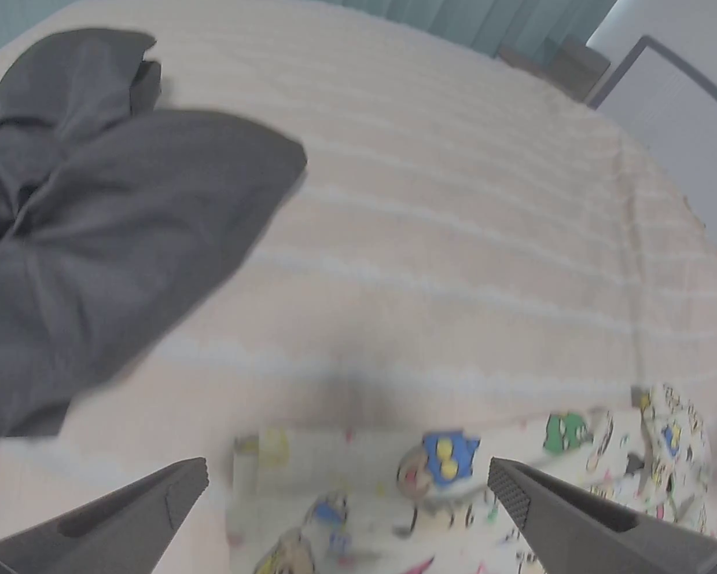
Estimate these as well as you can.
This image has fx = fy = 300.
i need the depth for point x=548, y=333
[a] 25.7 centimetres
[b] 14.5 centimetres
a
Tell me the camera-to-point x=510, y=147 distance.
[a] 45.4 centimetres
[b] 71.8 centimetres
a
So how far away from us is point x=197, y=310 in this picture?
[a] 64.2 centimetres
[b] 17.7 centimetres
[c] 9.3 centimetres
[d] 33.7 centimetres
b
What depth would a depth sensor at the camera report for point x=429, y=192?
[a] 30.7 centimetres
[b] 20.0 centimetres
a
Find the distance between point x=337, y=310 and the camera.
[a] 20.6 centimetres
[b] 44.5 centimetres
a
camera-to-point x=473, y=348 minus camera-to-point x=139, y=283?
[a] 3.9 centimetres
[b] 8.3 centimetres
b
